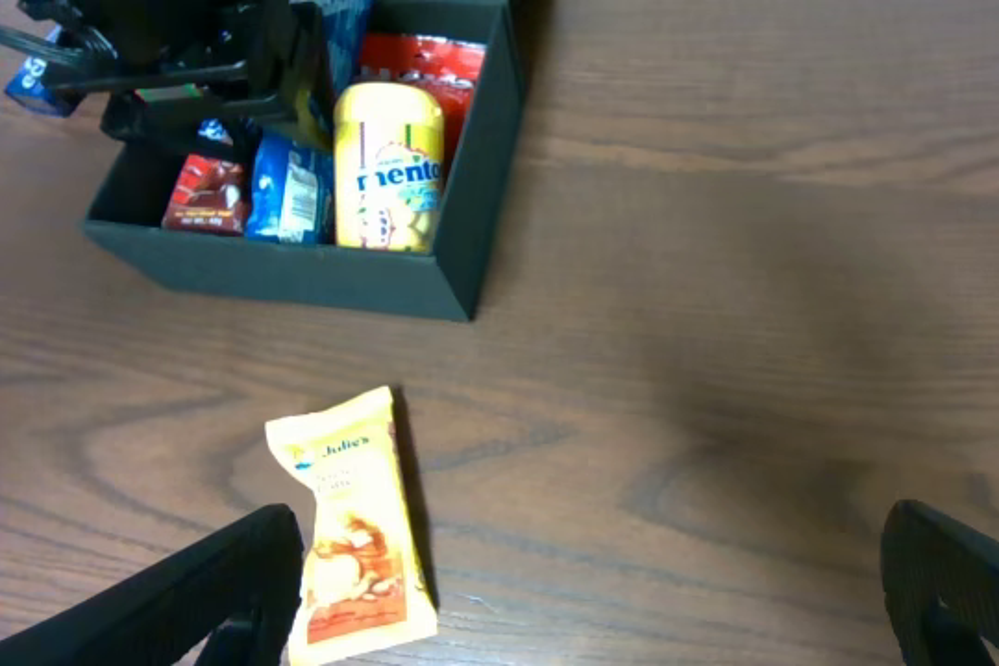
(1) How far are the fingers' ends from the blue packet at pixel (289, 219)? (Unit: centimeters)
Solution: 29.0 cm
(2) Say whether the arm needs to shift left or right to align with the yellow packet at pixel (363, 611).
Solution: left
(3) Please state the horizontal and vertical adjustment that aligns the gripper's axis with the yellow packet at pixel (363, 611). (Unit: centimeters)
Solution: left by 10.3 cm, down by 16.4 cm
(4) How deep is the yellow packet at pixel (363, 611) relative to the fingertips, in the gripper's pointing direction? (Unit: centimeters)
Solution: 12.6 cm
